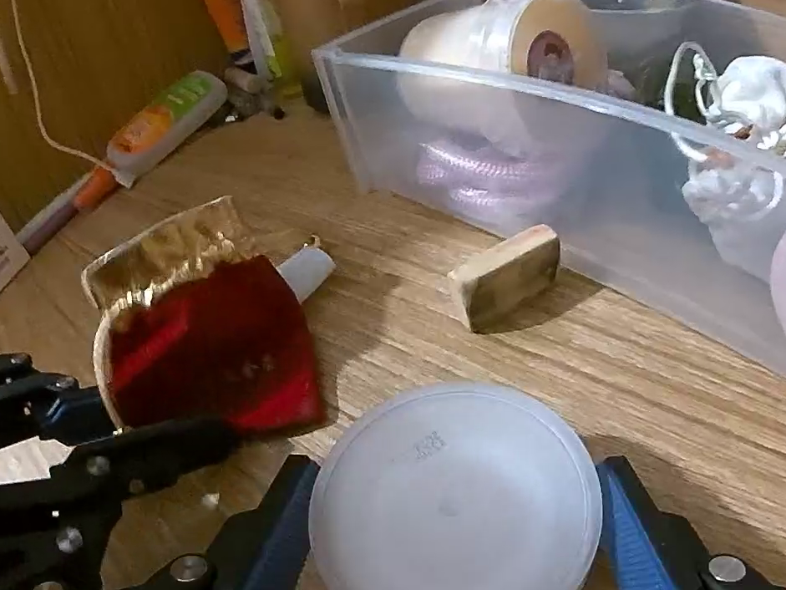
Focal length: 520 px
**Question:** With fake shallow focus locked on the nearest part of the scene, which of the wooden block at (505,275) or the white round lid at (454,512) would look softer?
a) the wooden block
b) the white round lid
**Answer:** a

**Question:** First claim: the wooden block at (505,275) is nearer the camera than the white round lid. Second claim: the white round lid is nearer the camera than the wooden block at (505,275). Which is false, the second claim or the first claim?
a) the second claim
b) the first claim
**Answer:** b

